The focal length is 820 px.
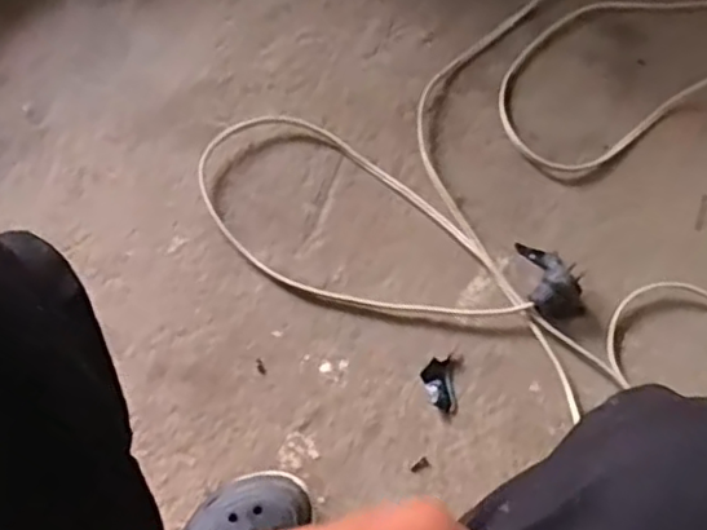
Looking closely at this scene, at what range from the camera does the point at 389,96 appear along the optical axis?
81.8 cm

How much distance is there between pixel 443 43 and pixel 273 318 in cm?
34.2

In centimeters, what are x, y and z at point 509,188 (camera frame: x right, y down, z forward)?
(15.1, -7.4, 77.8)

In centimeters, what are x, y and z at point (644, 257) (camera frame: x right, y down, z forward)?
(27.5, -0.7, 75.7)

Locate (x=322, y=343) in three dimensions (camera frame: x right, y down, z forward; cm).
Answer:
(-2.7, 7.0, 73.1)

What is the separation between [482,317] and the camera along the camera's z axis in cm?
73.0

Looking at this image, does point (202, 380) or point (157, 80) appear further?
point (157, 80)

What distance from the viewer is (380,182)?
0.78m

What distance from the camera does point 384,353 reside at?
72.6 centimetres

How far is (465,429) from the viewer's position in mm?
701

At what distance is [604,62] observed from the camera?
0.82 metres

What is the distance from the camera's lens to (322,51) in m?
0.83

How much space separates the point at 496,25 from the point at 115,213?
43.7 centimetres

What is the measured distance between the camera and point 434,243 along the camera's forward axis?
2.483 feet

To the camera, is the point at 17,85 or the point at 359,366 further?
the point at 17,85

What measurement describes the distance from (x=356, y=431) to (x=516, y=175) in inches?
11.36

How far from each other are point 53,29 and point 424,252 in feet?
1.46

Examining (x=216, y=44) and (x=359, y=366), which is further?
(x=216, y=44)

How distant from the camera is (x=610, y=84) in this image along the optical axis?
81.3 cm

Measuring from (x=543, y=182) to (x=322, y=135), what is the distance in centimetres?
22.0

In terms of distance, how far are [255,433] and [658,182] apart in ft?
1.49
